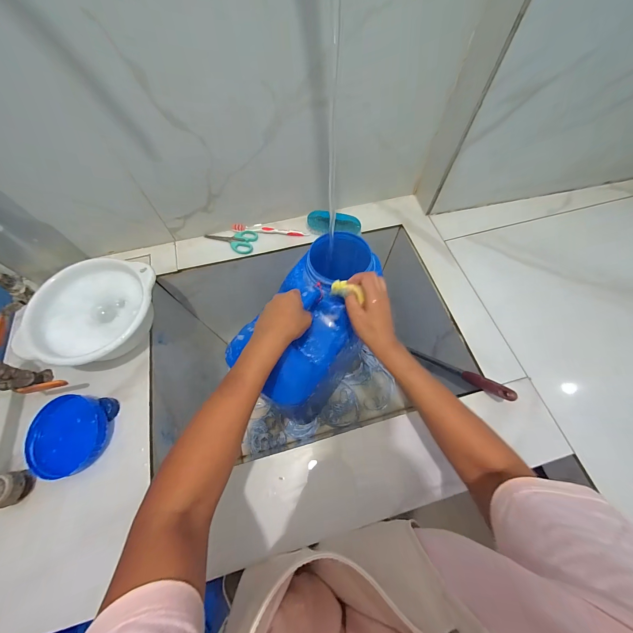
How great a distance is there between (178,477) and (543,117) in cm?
87.4

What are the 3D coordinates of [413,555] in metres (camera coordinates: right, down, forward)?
(0.088, 0.217, 0.248)

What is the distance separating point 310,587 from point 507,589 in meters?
0.159

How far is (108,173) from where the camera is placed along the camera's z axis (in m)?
0.475

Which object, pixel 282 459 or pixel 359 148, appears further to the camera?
pixel 359 148

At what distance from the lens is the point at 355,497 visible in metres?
0.428

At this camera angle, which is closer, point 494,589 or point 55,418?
point 494,589

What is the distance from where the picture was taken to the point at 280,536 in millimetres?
398

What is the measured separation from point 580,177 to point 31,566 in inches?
51.07

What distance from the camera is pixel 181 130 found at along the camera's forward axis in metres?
0.449

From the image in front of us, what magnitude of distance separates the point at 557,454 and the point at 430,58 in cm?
69.4

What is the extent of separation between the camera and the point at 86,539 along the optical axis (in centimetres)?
44.6

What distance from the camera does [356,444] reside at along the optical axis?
460 mm

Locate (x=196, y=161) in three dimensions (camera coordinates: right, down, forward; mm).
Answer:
(-217, -280, 494)

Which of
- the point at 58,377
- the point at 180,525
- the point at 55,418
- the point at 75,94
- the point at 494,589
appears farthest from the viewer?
the point at 58,377

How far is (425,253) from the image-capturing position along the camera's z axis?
60.9cm

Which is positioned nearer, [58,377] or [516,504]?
[516,504]

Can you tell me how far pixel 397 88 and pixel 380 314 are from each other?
416 millimetres

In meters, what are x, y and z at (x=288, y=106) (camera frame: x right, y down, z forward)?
(-0.046, -0.353, 0.460)

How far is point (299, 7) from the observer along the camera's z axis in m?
0.374

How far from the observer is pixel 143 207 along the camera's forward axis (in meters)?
0.548

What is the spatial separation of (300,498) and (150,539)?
246mm

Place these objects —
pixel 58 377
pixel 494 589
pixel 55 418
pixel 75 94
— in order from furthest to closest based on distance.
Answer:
pixel 58 377
pixel 55 418
pixel 75 94
pixel 494 589
